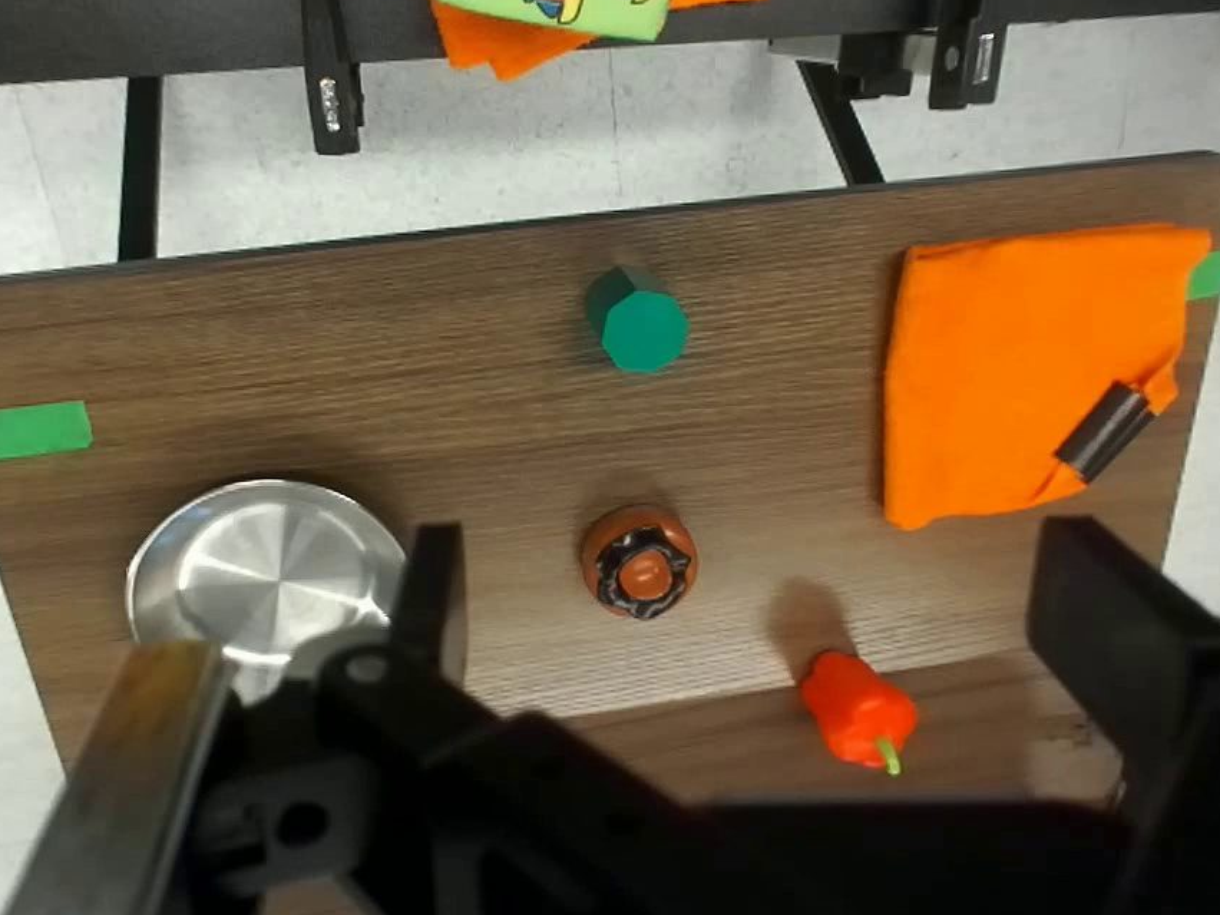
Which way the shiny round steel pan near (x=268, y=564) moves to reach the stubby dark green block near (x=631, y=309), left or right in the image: right.
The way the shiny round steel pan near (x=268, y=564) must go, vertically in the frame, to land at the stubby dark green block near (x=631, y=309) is up.
